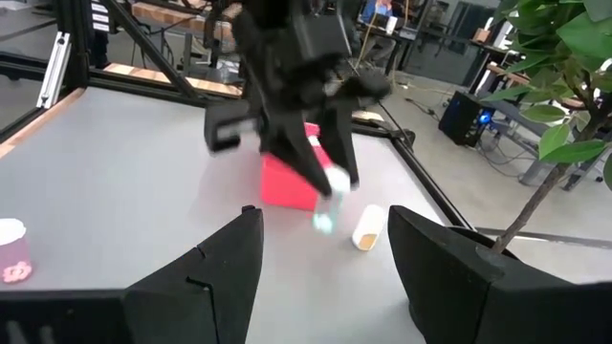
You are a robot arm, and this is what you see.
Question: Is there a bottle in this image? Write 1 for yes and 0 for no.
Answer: 1

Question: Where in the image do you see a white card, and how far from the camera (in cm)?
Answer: Not in the image.

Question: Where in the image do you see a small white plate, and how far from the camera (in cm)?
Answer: Not visible.

